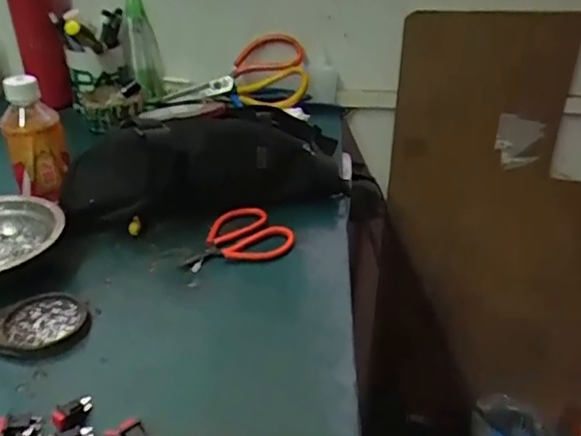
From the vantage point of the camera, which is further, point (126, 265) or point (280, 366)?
point (126, 265)

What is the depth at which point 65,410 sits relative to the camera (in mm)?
360

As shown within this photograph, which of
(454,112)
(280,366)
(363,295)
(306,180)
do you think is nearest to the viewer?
(280,366)

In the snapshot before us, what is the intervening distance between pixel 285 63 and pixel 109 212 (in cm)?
32.3

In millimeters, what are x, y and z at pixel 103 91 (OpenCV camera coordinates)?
(-259, -175, 761)

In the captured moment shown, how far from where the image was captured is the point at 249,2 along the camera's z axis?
712 mm

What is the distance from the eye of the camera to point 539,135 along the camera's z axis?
0.703 meters

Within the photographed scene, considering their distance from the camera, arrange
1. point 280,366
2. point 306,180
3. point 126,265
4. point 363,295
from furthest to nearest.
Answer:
point 363,295 > point 306,180 > point 126,265 > point 280,366

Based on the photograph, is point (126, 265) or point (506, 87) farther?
point (506, 87)

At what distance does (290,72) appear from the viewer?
726 mm

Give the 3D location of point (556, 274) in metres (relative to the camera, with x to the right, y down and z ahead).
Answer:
(0.429, 0.091, 0.885)

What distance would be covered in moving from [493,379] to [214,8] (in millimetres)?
854

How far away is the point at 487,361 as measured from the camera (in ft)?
3.436

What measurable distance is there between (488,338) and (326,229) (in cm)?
56.7

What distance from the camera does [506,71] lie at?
1.879 feet

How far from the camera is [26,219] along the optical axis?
20.73 inches

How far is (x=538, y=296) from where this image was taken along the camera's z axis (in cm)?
91.2

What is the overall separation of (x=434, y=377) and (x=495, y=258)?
26.8 centimetres

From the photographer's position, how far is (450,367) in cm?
100.9

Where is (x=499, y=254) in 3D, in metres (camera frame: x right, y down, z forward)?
(0.332, 0.058, 0.874)

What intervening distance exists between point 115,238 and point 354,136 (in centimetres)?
40.2

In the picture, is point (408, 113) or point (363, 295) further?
point (363, 295)

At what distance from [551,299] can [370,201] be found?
1.239ft
